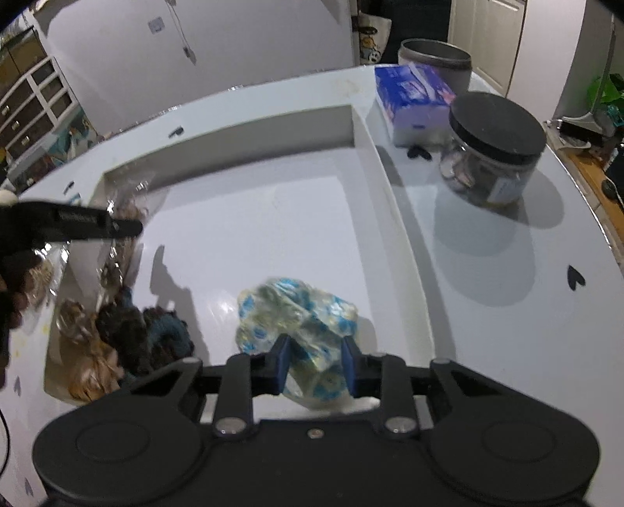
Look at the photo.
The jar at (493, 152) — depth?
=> Roughly 0.186 meters
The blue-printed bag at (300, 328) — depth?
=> Roughly 0.132 meters
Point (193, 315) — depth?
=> Roughly 0.227 meters
